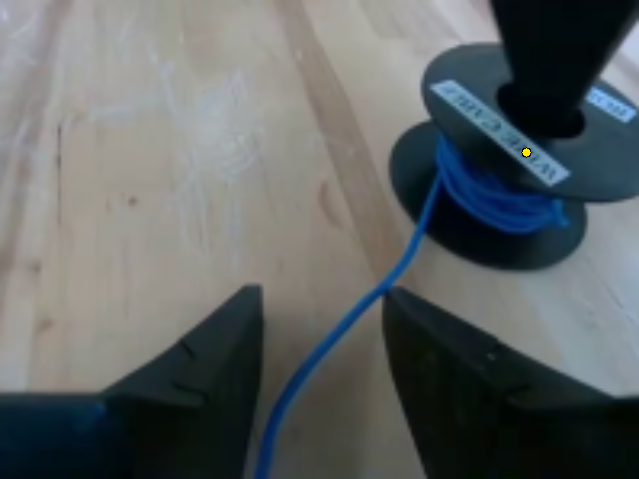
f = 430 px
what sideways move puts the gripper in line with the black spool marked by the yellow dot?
The lateral offset of the black spool marked by the yellow dot from the gripper fingertips is 0.047 m right.
